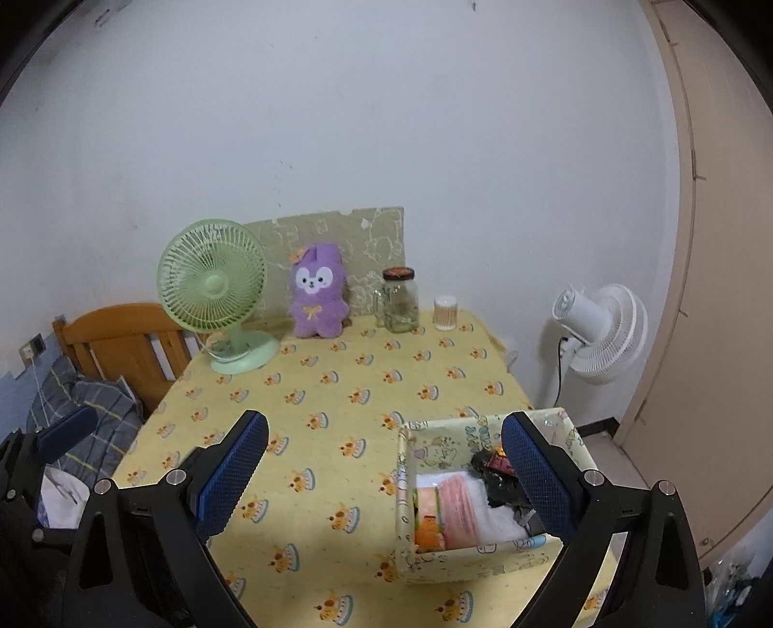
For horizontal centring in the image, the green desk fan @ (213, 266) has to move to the right.
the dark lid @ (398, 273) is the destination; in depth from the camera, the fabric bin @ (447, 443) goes farther
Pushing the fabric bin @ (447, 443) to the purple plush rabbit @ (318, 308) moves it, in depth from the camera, farther
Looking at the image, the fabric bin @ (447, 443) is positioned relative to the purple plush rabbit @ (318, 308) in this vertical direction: down.
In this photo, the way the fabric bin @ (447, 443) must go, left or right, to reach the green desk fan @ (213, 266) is left.
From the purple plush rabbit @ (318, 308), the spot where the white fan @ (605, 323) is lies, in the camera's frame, 728 millimeters right, 33 millimeters down and 44 millimeters back.
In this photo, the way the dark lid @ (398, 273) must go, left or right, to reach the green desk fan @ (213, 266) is left.
